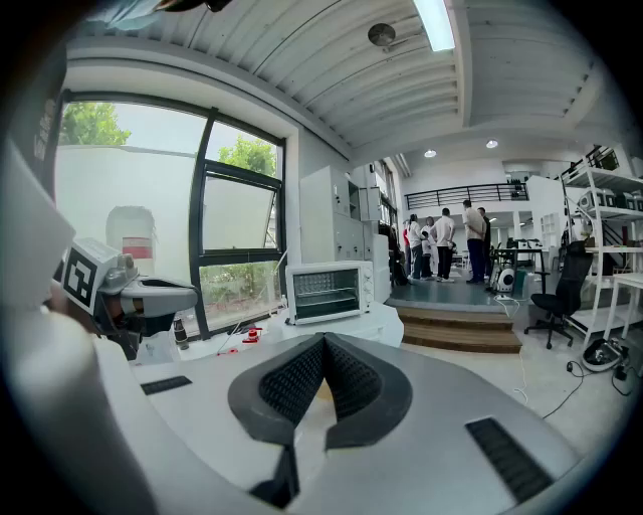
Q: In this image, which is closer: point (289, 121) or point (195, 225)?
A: point (195, 225)
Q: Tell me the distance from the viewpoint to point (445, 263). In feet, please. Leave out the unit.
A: 9.5
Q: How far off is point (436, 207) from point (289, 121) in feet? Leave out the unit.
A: 20.4
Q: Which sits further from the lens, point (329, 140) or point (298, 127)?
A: point (329, 140)
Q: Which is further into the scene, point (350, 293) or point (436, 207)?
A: point (436, 207)
